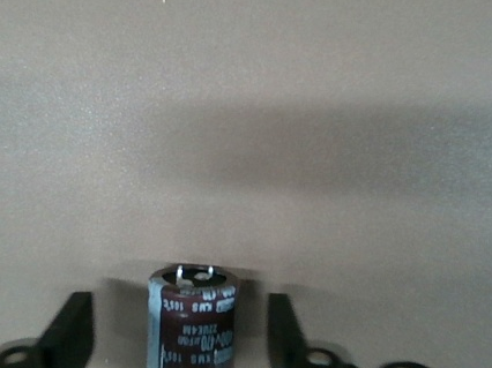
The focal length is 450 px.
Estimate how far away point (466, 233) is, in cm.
15.2
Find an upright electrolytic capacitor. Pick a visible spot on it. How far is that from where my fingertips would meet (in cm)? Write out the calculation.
Where the fingertips would meet: at (178, 328), depth ≈ 16.4 cm
Upright electrolytic capacitor: at (193, 362), depth ≈ 13.6 cm
Ahead = object depth - fingertip depth = 13.6 - 16.4 = -2.8 cm
Right of the fingertips ≈ 0.6 cm
Down from the fingertips ≈ 0.0 cm
Total distance = sqrt(ahead^2 + right^2 + down^2) = sqrt((-2.8)^2 + 0.6^2 + 0.0^2) = 2.9 cm
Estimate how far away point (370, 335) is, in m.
0.16
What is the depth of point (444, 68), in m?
0.15
